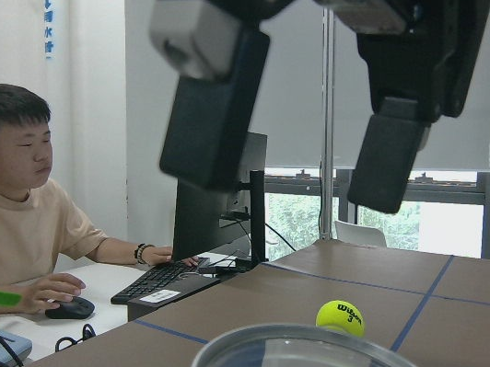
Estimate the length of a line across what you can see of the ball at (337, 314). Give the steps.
Real size ≈ 6.6 cm
Endpoints: (319, 310), (364, 322)
Size in pixels = √((364 - 319)² + (322 - 310)²) = 47 px
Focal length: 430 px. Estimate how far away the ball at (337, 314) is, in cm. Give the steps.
Depth = focal length × real size / size in pixels = 430 × 6.6 / 47 = 60.4 cm
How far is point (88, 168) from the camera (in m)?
2.296
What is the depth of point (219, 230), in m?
1.130
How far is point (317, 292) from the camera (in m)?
0.864
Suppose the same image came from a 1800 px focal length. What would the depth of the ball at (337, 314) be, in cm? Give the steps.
Depth = focal length × real size / size in pixels = 1800 × 6.6 / 47 = 252.8 cm
